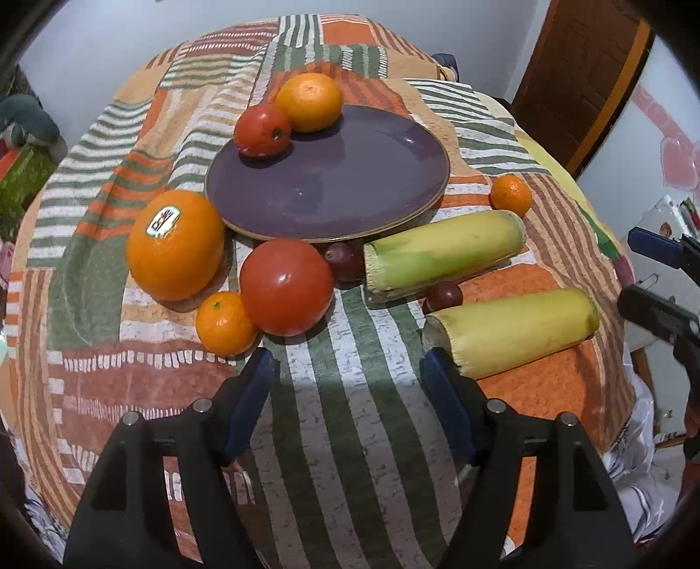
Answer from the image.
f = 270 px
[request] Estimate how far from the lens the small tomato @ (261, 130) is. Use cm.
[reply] 17.8 cm
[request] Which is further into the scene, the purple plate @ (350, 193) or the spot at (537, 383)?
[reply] The purple plate @ (350, 193)
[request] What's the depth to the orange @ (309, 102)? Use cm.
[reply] 19.5 cm
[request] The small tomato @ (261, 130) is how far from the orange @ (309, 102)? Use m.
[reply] 0.054 m
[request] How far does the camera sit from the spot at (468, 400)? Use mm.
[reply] 75 mm
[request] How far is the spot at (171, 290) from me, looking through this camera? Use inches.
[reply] 4.7 in
